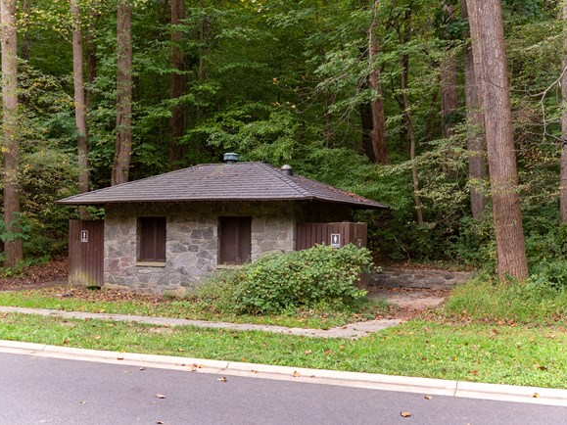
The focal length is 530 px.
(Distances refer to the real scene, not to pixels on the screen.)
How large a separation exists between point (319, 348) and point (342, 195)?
8265mm

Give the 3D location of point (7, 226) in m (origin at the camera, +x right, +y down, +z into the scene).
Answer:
(-9.65, 0.50, 18.88)

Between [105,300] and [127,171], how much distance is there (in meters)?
8.33

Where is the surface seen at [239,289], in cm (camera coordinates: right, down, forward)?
(-99, 172, 1199)

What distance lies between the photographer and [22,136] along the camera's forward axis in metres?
19.3

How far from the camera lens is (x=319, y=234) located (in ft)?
45.5

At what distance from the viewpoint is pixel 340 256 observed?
12.5m

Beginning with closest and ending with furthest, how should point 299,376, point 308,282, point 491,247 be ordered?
point 299,376 < point 308,282 < point 491,247

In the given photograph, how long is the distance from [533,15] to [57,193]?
17.7 m

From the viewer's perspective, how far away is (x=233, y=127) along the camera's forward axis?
69.7ft

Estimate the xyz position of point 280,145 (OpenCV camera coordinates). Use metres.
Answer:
(-0.10, -2.39, 19.05)

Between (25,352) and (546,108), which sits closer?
(25,352)

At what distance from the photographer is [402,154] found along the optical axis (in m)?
25.3

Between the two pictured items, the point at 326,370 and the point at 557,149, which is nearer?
the point at 326,370

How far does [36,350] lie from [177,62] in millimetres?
17541

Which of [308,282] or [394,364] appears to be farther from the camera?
[308,282]

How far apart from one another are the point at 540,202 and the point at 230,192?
29.4 ft

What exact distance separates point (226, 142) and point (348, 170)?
4738 mm

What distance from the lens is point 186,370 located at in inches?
290

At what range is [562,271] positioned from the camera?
473 inches

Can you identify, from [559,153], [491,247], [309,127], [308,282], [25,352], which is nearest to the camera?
[25,352]

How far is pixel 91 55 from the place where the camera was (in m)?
26.0

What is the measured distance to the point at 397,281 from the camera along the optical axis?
17.1 m
